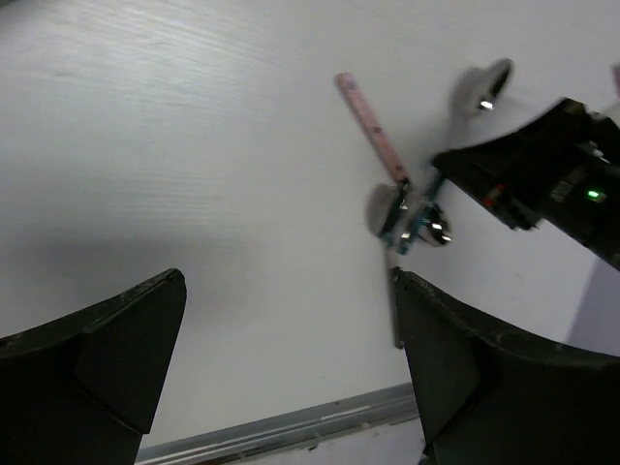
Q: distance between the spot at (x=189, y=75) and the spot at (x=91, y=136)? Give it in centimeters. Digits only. 7.6
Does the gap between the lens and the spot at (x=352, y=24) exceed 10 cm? yes
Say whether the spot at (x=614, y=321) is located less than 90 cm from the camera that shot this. yes
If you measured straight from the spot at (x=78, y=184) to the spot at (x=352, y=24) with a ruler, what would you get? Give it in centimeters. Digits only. 23.9
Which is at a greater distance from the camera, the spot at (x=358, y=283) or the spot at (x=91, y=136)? spot at (x=358, y=283)
